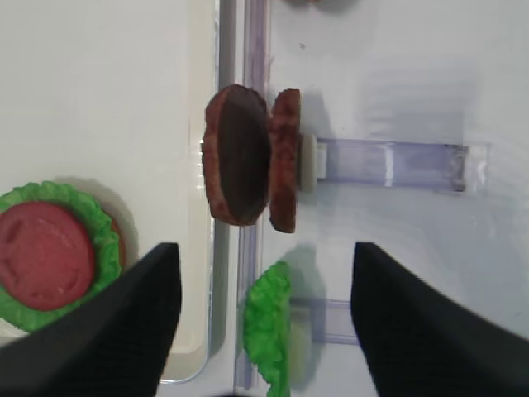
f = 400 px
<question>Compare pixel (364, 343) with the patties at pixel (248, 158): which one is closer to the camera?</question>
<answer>Pixel (364, 343).</answer>
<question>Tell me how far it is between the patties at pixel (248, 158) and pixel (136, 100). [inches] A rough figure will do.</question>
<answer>5 inches.</answer>
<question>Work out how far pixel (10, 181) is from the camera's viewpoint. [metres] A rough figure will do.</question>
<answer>0.33 metres.</answer>
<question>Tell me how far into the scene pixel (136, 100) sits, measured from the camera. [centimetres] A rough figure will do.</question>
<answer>32 centimetres.</answer>
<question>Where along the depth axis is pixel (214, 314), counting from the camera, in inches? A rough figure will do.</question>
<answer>13 inches.</answer>
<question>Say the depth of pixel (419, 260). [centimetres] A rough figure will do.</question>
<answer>31 centimetres.</answer>
